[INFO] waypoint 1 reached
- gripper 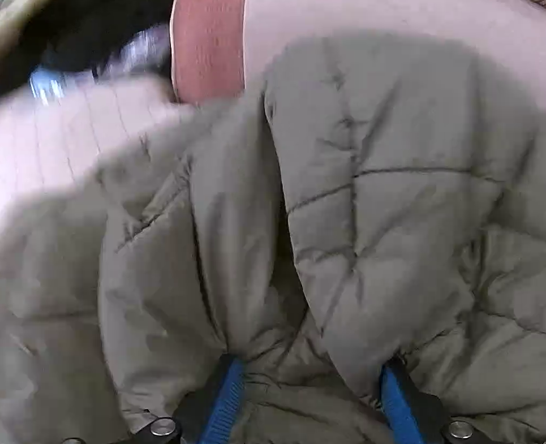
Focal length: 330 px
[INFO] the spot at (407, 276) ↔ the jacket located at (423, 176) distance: 3.0 centimeters.
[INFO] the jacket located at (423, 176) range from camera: 8.9 centimeters.
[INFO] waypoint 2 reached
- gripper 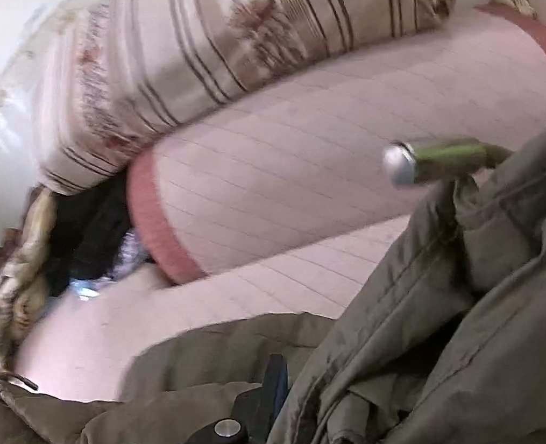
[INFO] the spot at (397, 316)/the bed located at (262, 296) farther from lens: The bed located at (262, 296).
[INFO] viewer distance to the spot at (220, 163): 45.8 centimeters.
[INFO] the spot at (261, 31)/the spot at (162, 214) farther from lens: The spot at (162, 214).
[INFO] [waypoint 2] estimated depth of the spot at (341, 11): 36.3 centimeters.
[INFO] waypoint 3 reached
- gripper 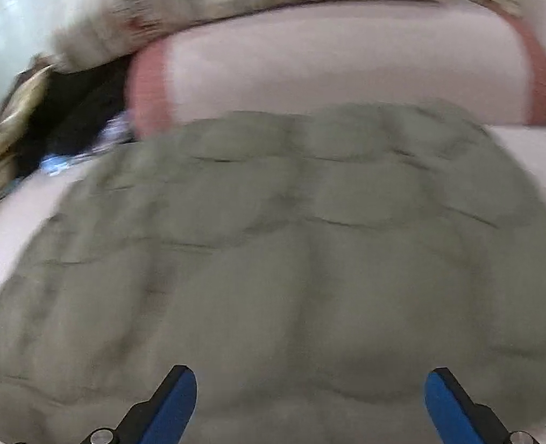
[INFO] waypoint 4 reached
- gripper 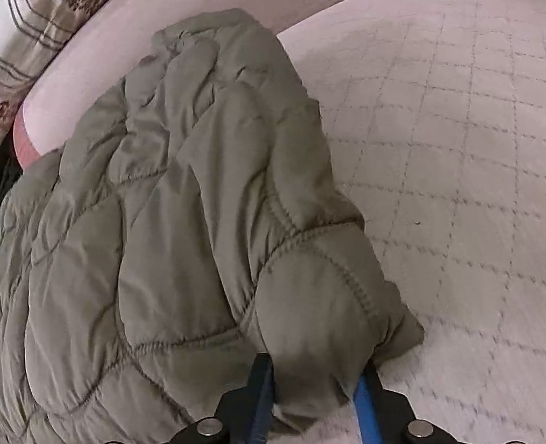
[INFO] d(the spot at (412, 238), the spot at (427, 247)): 1.0 centimeters.
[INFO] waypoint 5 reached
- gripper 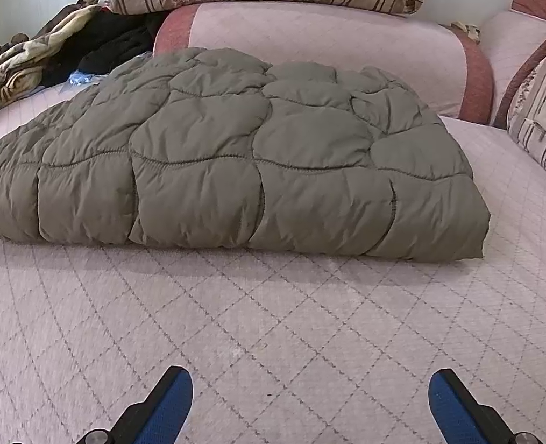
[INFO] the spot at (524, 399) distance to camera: 16.8 centimeters.
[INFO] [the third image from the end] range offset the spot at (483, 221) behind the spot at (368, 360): 5.7 centimeters.
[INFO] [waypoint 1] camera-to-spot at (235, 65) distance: 34.8 centimeters.
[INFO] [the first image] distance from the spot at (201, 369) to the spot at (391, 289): 7.1 centimeters.
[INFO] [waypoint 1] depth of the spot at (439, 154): 8.8 centimeters.
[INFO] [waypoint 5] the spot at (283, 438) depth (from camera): 16.0 centimeters.
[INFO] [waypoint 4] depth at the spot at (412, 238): 16.6 centimeters.
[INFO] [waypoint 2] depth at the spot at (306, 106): 42.4 centimeters.
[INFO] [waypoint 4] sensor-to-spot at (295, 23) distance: 43.0 centimeters.
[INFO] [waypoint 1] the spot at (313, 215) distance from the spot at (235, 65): 31.3 centimeters.
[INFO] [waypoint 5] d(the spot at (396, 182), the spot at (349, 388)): 15.4 centimeters.
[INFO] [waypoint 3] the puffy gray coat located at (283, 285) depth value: 16.9 centimeters.
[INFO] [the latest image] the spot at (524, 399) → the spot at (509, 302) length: 10.0 centimeters.
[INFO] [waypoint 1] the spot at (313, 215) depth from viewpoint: 9.7 centimeters.
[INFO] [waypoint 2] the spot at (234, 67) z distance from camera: 42.6 centimeters.
